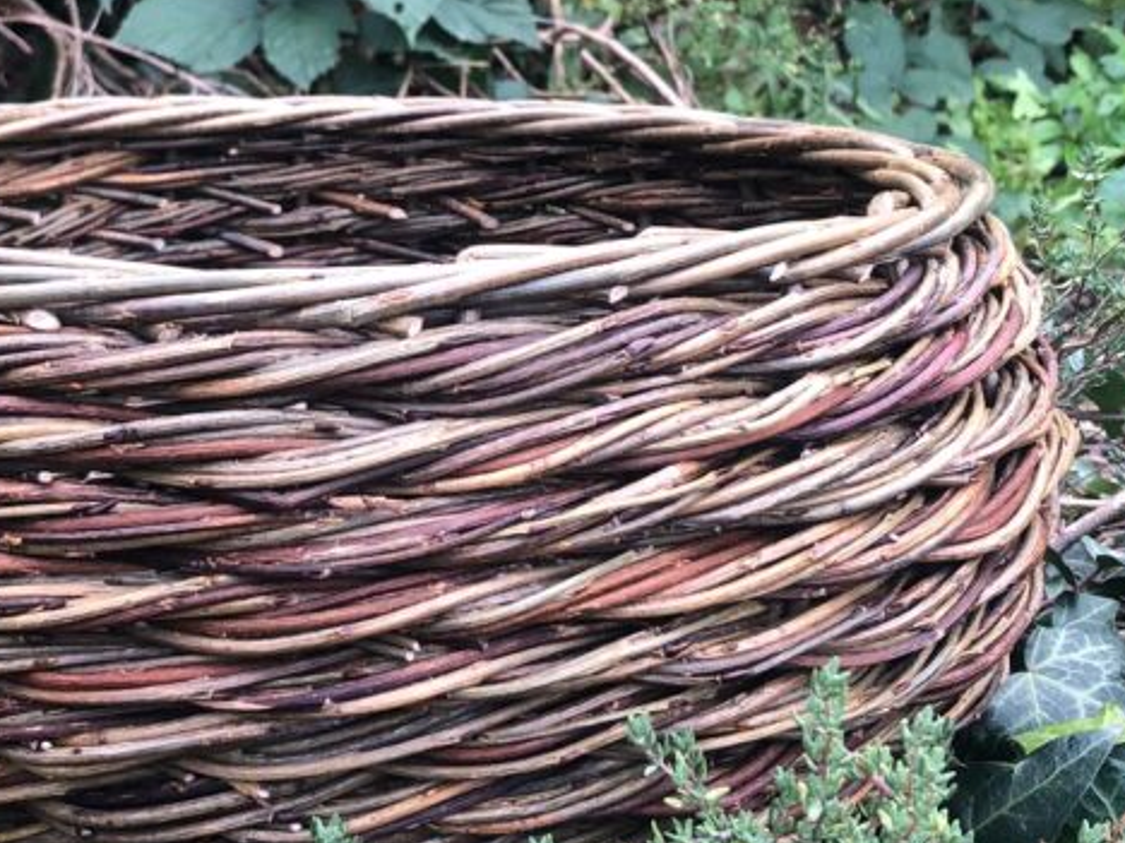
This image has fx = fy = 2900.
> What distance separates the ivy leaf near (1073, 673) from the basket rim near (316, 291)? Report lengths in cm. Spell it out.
Thirty-one centimetres.
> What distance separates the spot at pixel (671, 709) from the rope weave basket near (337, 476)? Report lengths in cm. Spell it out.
Thirteen centimetres.
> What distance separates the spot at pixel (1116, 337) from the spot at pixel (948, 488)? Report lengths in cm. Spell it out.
Twenty-nine centimetres.
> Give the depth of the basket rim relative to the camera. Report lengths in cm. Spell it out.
Eighty-seven centimetres.
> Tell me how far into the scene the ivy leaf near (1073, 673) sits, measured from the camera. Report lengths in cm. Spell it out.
Ninety-nine centimetres.
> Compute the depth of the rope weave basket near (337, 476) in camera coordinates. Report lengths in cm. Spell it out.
Eighty-four centimetres.
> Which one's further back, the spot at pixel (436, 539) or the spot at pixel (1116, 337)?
The spot at pixel (1116, 337).
